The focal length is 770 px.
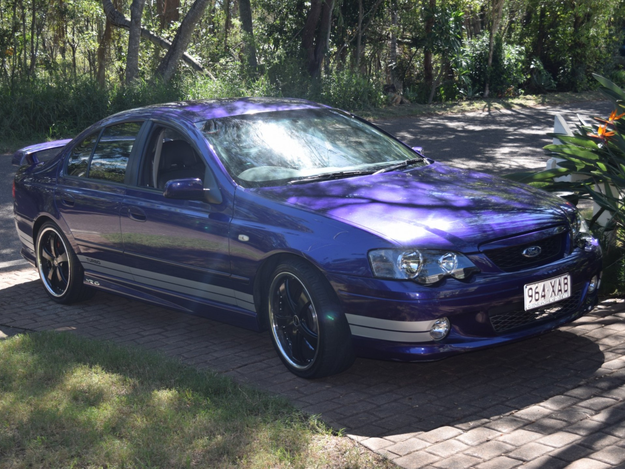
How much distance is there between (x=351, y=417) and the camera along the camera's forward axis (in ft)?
13.6

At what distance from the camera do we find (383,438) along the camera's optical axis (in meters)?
3.86

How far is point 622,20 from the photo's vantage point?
3000 cm

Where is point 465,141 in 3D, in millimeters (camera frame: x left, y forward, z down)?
(-3031, 15403, -1837)

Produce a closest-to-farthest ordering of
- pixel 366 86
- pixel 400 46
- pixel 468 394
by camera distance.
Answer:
pixel 468 394 < pixel 366 86 < pixel 400 46

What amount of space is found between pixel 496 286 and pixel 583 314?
879 millimetres

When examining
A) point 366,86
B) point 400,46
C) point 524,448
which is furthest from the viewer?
point 400,46

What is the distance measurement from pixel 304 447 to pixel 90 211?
3260mm

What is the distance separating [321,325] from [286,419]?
26.1 inches

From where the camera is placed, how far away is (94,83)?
16784 mm

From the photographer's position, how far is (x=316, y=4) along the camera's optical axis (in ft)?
67.5

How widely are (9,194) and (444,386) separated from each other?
29.0 ft

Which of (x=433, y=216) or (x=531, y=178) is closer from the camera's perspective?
(x=433, y=216)

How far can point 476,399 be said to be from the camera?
4.31 metres

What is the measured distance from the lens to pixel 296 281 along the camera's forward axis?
469 centimetres

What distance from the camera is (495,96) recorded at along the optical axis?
77.3ft

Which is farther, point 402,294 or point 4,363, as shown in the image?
point 4,363

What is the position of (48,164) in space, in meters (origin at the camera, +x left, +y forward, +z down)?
(2.42, 7.04, -0.64)

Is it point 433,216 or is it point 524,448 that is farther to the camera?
point 433,216

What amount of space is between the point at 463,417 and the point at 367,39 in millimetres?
20557

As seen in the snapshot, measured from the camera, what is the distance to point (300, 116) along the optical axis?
5.99 metres

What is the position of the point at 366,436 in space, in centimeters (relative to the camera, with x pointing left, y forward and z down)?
(-27, 389, 101)

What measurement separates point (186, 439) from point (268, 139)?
2.46m
